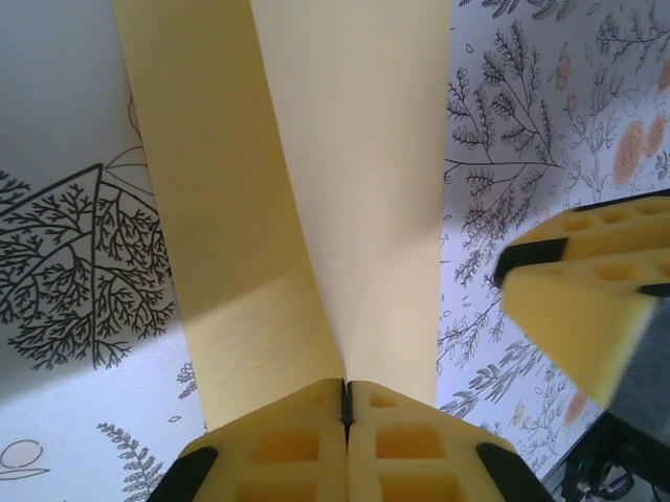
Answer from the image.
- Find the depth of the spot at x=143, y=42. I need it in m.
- About 0.084 m.
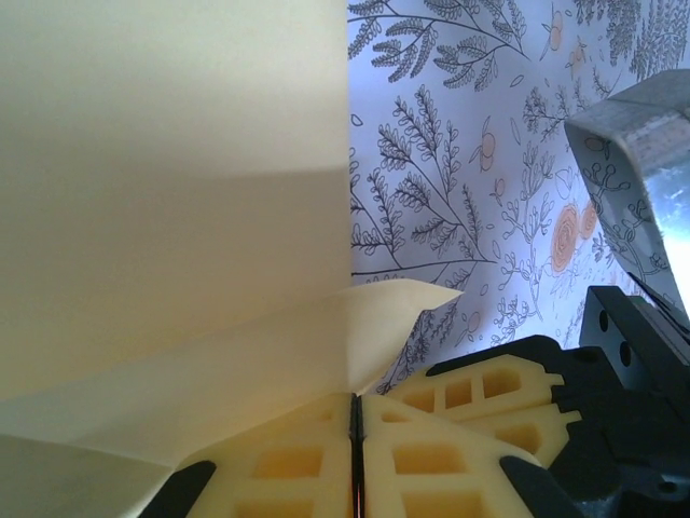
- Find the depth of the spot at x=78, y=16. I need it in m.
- About 0.062 m.
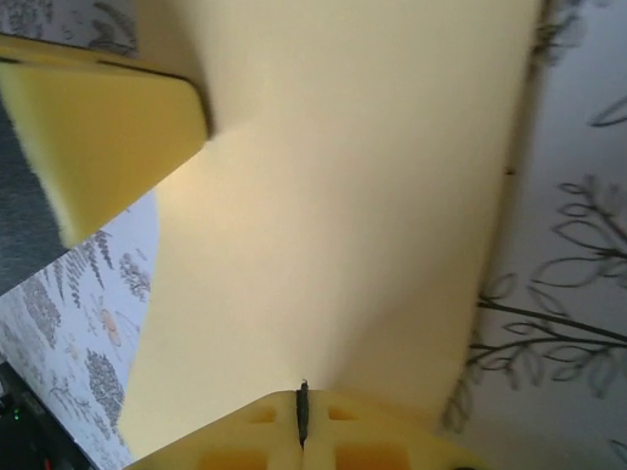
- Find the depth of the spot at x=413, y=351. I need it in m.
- About 0.088 m.
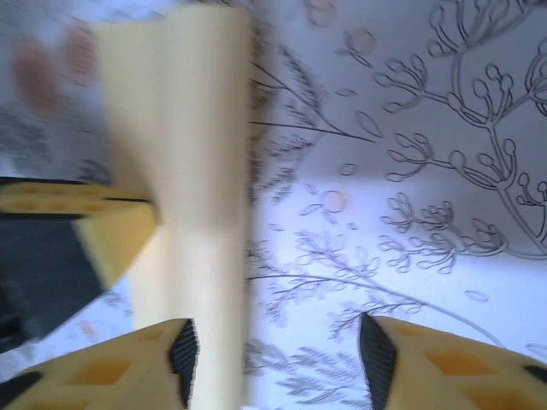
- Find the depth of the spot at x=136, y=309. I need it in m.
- About 0.204 m.
